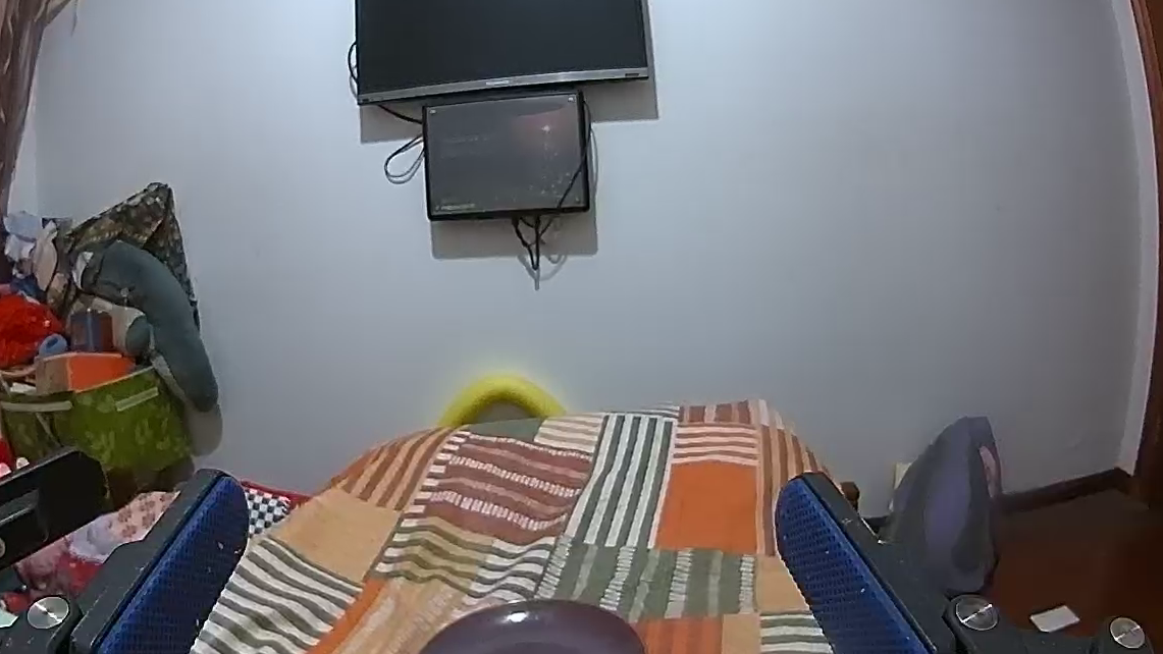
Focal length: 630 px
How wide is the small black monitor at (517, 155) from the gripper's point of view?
approx. 39.5 centimeters
